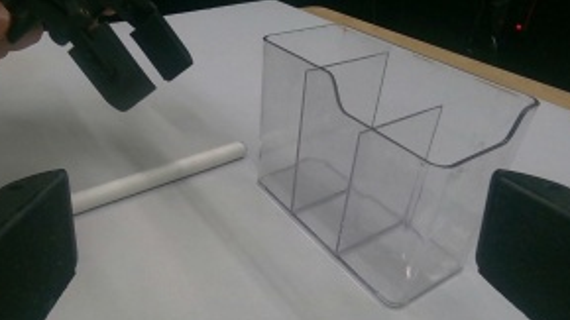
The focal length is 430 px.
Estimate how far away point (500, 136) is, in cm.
19.2
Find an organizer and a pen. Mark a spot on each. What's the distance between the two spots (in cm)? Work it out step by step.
Organizer: pixel (384, 165), depth ≈ 18.2 cm
Pen: pixel (158, 175), depth ≈ 28.4 cm
Offset in the image plane ≈ 11.3 cm
Depth offset = 28.4 - 18.2 = 10.2 cm
Straight-line distance = √(offset in the image plane² + depth offset²) = √(11.3² + 10.2²) = 15.2 cm
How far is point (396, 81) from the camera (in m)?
0.236
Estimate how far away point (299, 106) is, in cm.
22.4
